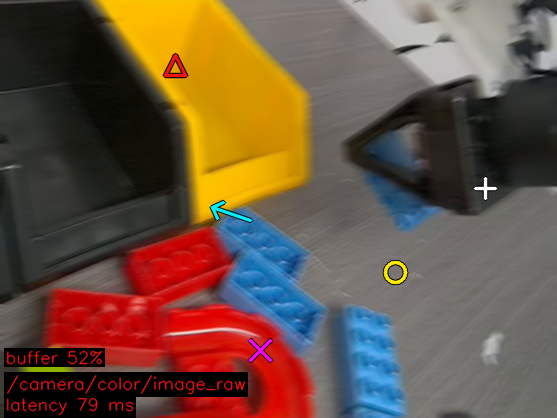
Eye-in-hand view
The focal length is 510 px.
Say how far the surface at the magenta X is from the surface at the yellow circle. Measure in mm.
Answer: 170
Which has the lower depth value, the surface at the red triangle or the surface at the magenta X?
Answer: surface at the magenta X
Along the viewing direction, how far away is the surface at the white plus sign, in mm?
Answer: 303
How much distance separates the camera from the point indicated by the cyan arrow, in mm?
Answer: 354
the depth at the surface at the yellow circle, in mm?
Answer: 457
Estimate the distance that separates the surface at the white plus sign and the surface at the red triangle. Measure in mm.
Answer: 286
